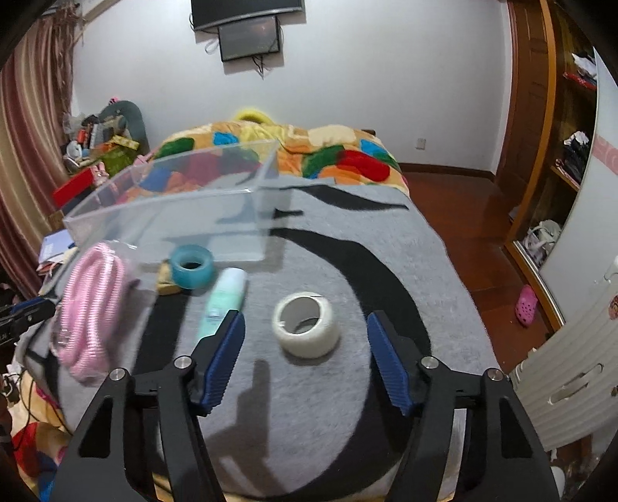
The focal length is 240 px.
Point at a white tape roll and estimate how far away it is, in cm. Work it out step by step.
Position in the image: (299, 319)
Edge pixels: (295, 293), (313, 358)
Span in the image = sqrt((313 - 295)**2 + (358 - 293)**2) = 67 px
Physical span ~ 4.1 cm
Distance from the camera = focal length * physical span / span in the image = 240 * 4.1 / 67 = 14.7 cm
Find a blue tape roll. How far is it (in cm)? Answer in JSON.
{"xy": [196, 276], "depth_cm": 17.7}
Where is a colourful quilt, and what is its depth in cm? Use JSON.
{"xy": [350, 155], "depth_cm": 64.1}
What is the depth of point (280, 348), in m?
0.14
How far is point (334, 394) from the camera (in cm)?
11.9
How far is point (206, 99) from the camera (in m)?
1.34
